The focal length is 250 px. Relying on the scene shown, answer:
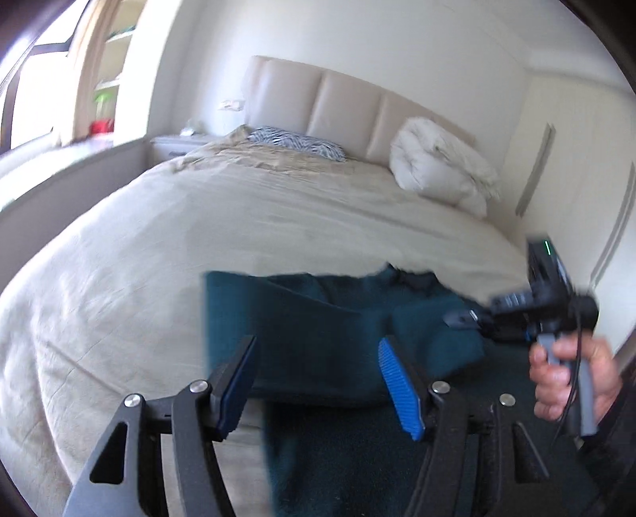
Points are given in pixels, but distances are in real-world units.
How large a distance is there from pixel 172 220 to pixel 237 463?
379 millimetres

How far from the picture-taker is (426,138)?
3.512ft

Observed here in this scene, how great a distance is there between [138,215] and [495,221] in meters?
2.521

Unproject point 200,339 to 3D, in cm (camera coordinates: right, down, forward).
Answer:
(-11.4, 6.5, 21.0)

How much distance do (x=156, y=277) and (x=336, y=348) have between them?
228 mm

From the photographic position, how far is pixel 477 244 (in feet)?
2.571

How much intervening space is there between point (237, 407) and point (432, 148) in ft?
4.384

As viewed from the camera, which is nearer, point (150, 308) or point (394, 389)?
point (394, 389)

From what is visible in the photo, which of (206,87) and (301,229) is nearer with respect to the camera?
(301,229)

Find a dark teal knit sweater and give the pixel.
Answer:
[338,318]

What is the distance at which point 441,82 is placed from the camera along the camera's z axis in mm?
1286

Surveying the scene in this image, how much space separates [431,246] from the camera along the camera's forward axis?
60.6cm

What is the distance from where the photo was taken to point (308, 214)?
52.9 centimetres

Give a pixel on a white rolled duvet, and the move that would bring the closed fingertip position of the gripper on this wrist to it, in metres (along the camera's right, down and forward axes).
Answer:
(441,171), offset (0.659, -0.572, 0.952)

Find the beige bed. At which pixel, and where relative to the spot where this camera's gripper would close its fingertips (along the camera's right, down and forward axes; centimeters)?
(199, 239), offset (-18.1, -8.7, 20.9)

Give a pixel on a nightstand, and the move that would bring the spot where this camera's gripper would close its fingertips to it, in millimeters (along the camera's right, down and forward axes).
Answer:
(179, 141), offset (-953, -942, 1166)

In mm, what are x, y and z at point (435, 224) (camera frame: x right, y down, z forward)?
(430, -179, 801)

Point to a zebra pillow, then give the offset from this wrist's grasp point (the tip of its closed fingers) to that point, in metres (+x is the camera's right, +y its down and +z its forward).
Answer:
(298, 141), offset (-0.114, -0.834, 1.191)

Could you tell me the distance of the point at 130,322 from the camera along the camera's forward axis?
0.191m

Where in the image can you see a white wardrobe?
[576, 159]

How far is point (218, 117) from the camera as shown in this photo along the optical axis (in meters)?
1.548

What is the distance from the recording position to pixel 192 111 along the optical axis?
1495 millimetres

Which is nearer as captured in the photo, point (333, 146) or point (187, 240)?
point (187, 240)
